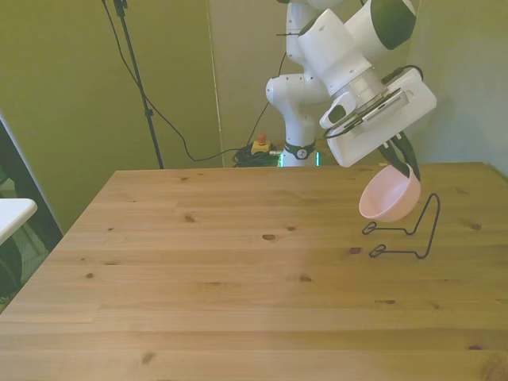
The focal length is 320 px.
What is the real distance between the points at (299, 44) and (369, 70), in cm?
13.1
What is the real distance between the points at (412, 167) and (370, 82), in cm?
17.4
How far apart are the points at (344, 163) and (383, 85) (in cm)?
14.7
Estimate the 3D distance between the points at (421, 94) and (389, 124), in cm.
7.2
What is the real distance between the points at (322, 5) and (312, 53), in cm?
27.4
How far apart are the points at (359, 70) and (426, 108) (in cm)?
13.9
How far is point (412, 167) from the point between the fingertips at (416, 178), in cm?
2.8
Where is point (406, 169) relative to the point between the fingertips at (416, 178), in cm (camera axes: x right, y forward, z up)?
-2.5, -1.2, 1.6
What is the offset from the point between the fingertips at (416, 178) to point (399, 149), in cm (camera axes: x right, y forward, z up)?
-3.9, -1.6, 5.1
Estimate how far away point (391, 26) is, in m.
0.535
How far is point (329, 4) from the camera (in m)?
0.720
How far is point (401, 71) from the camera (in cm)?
55.5
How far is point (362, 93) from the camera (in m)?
0.531
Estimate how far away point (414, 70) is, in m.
0.555
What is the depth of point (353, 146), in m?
0.572
